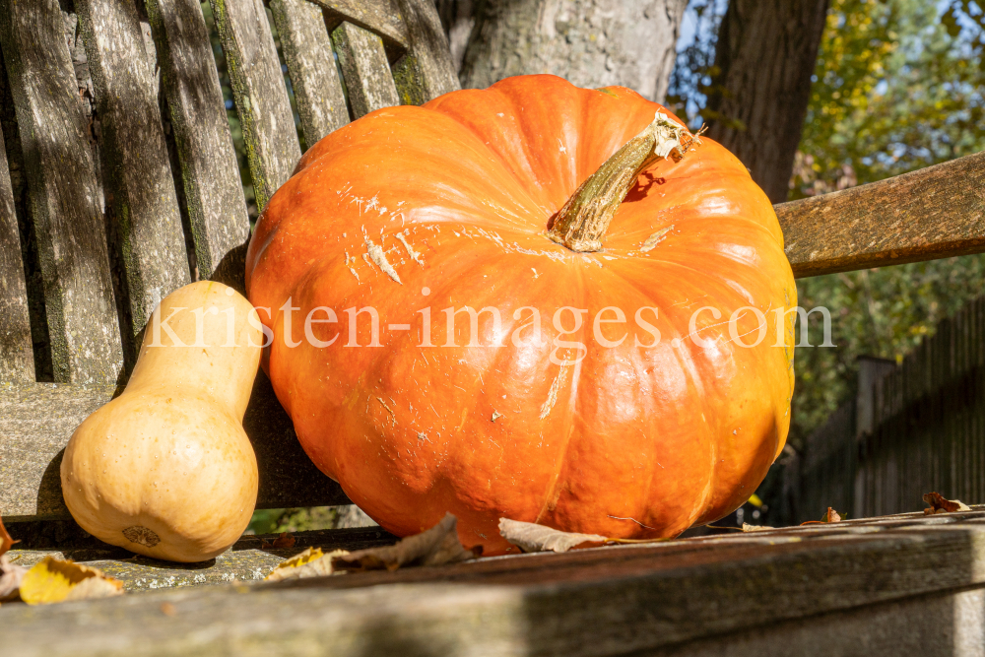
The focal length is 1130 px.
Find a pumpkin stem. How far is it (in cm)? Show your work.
Pixel: (615, 185)
Endpoints: (558, 242), (674, 122)
Size in pixels = √((674 - 558)² + (242 - 122)²) = 167 px
Real size ≈ 15.0 cm
Distance from the camera = focal length × real size / size in pixels = 1130 × 15.0 / 167 = 101.5 cm
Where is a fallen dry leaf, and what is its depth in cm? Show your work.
Pixel: (413, 551)
Endpoints: (332, 564), (478, 547)
Size in pixels = √((478 - 332)² + (564 - 547)²) = 147 px
Real size ≈ 9.5 cm
Distance from the camera = focal length × real size / size in pixels = 1130 × 9.5 / 147 = 73.0 cm
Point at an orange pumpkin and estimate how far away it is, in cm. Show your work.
Pixel: (503, 257)
Endpoints: (251, 253), (791, 379)
Size in pixels = √((791 - 251)² + (379 - 253)²) = 555 px
Real size ≈ 46.8 cm
Distance from the camera = focal length × real size / size in pixels = 1130 × 46.8 / 555 = 95.3 cm
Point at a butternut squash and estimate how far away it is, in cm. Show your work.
Pixel: (173, 434)
Endpoints: (136, 551), (223, 285)
Size in pixels = √((223 - 136)² + (551 - 285)²) = 280 px
Real size ≈ 21.3 cm
Distance from the camera = focal length × real size / size in pixels = 1130 × 21.3 / 280 = 86.0 cm
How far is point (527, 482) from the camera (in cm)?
90.5
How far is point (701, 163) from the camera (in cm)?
110.4
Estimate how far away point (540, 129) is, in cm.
110.0
